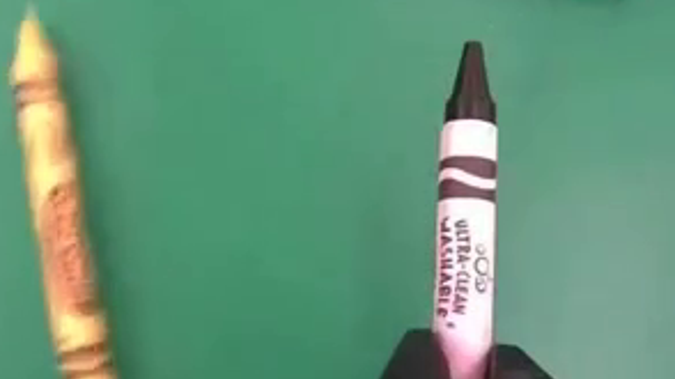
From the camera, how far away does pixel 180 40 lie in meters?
0.180

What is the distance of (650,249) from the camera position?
15.9 cm

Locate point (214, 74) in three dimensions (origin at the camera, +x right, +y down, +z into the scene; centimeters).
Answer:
(-2.8, -2.6, 17.7)

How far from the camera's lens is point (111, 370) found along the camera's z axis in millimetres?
156

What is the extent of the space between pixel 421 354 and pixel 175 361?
0.077 meters

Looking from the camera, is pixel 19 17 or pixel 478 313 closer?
pixel 478 313

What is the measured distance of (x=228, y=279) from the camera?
0.534ft

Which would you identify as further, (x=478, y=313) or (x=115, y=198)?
(x=115, y=198)

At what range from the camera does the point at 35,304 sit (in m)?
0.164

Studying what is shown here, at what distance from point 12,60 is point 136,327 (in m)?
0.070

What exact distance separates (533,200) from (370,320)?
0.148 feet

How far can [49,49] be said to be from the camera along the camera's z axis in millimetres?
181

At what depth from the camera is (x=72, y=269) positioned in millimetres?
159

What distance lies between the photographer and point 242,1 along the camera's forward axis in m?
0.182

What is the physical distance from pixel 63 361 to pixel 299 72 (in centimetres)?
8.1

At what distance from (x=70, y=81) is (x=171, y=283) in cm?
5.4

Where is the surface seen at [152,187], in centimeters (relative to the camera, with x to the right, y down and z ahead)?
(-4.1, 0.0, 17.0)

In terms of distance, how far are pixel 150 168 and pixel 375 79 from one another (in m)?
0.055

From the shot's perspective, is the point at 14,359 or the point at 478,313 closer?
the point at 478,313

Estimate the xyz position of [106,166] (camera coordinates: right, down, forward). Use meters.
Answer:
(-0.051, -0.005, 0.172)

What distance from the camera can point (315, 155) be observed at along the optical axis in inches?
6.70
